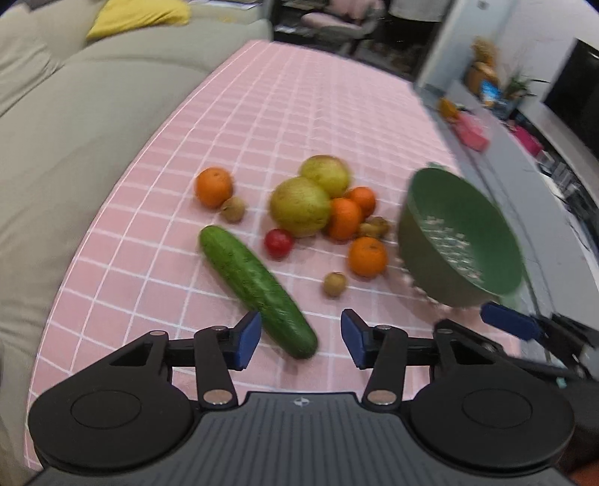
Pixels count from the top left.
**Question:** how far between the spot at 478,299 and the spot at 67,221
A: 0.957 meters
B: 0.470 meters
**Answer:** B: 0.470 meters

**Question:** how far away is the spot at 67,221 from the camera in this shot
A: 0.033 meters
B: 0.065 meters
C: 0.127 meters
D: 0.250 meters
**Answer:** D: 0.250 meters

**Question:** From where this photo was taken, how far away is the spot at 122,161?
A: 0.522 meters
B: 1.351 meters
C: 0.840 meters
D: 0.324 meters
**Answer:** D: 0.324 meters

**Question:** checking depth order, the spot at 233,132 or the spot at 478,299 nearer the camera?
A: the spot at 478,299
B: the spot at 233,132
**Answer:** A: the spot at 478,299

